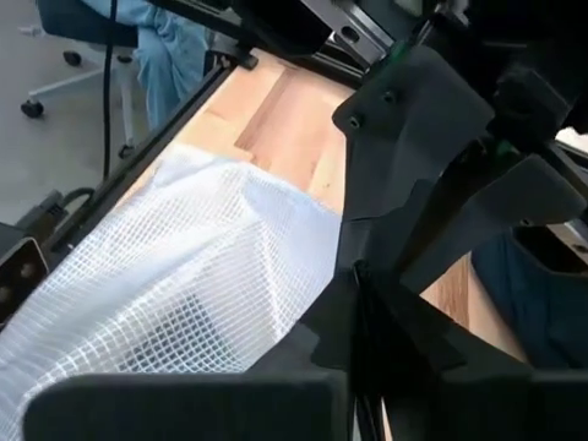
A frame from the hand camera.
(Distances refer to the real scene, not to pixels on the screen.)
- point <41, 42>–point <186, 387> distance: 236.7 centimetres
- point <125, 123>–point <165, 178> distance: 143.6 centimetres
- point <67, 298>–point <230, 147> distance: 20.8 centimetres
